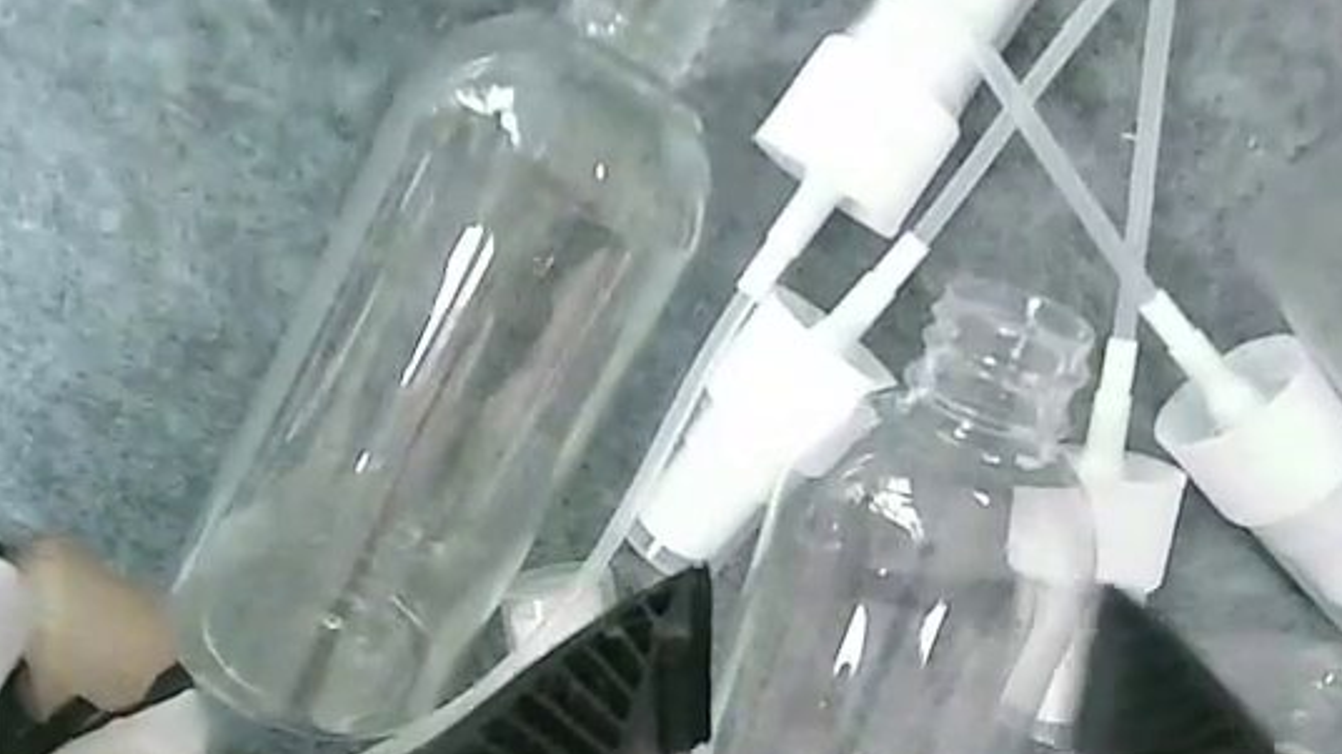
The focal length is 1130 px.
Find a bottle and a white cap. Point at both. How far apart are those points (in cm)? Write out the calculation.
Bottle: at (519, 229), depth ≈ 16.5 cm
White cap: at (1285, 472), depth ≈ 15.3 cm
Gap in the image plane ≈ 11.3 cm
Depth gap = 16.5 - 15.3 = 1.2 cm
Straight-line distance = √(gap in the image plane² + depth gap²) = √(11.3² + 1.2²) = 11.4 cm
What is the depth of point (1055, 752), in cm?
18.7
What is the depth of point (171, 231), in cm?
17.5
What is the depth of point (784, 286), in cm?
17.0
